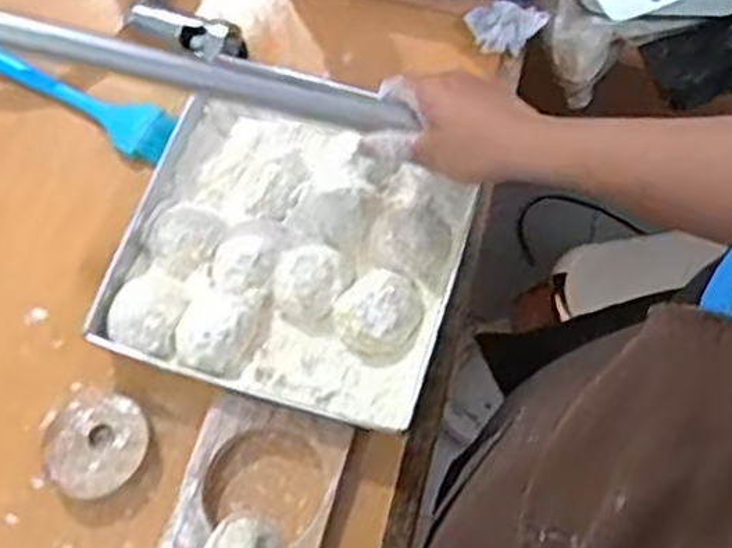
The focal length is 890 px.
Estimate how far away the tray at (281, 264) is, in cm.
64.9
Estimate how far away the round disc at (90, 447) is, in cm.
59.7
